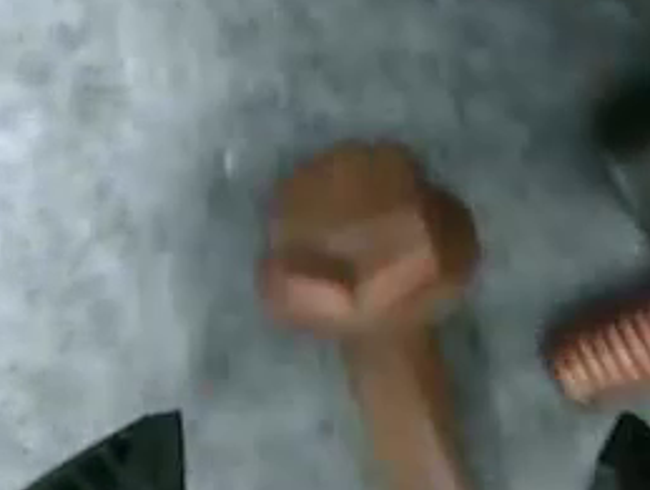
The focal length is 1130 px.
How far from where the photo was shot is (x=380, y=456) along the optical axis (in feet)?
0.392

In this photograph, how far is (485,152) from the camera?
0.111m

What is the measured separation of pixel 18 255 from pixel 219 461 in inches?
1.39

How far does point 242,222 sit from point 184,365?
21 mm

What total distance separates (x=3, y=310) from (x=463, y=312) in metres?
0.050

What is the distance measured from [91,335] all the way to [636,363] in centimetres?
5.8

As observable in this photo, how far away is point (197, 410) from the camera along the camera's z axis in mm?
131

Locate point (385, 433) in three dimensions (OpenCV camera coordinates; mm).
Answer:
(6, 19, 117)

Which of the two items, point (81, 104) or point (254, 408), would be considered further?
point (254, 408)

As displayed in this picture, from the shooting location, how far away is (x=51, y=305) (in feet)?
0.404

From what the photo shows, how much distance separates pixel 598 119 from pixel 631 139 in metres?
0.015

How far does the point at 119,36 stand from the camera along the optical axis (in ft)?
0.347

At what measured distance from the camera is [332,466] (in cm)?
13.4

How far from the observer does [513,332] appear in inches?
4.81

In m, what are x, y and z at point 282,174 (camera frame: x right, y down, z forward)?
(-0.004, -0.007, 0.113)

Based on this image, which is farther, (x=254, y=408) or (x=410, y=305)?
(x=254, y=408)

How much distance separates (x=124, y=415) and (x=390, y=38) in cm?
5.6

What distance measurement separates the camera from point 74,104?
0.360ft

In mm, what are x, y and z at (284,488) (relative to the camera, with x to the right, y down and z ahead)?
(-5, 29, 137)

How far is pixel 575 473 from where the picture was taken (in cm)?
13.3
